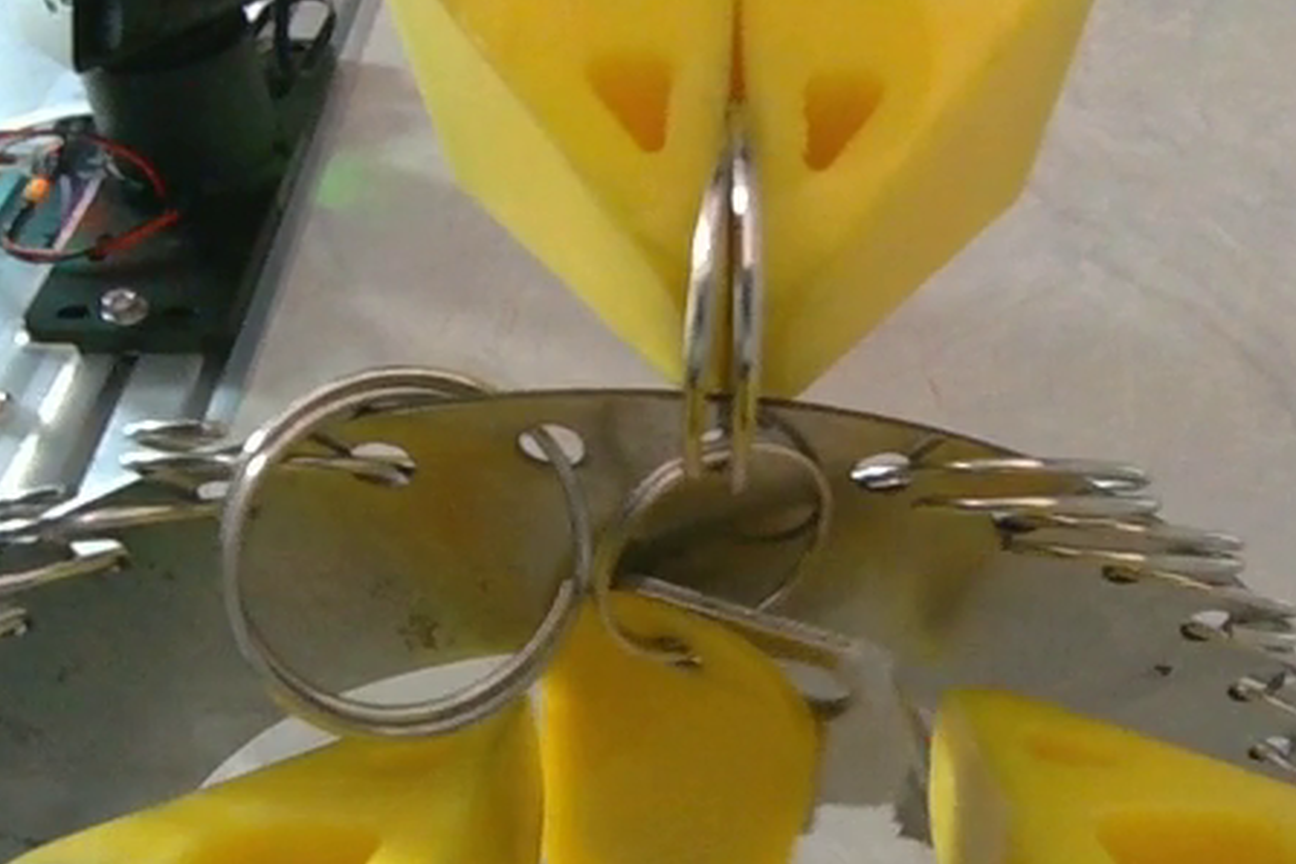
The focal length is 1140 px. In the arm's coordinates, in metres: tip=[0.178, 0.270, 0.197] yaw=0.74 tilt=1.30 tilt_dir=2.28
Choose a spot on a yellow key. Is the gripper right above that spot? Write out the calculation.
Yellow key: at (679, 766)
Going straight down, the gripper lands at: (738, 752)
Offset right in the image ≈ -0.004 m
Offset up in the image ≈ -0.002 m
Image right, in the arm's axes = (cos(yaw), sin(yaw)) = (cos(0.74), sin(0.74)) = (0.738, 0.674)
Image up, in the arm's axes = (-sin(yaw), cos(yaw)) = (-0.674, 0.738)
Move = offset right × image right + offset up × image up = -0.004 × (0.738, 0.674) + (-0.002) × (-0.674, 0.738) = (-0.002, -0.004) m
New position = tip + move = (0.178, 0.270) + (-0.002, -0.004) = (0.176, 0.266) m
Distance to move = √((-0.002)² + (-0.004)²) = 0.004 m
Lined up (within 0.02 m)? 0.004 < 0.02, so yes
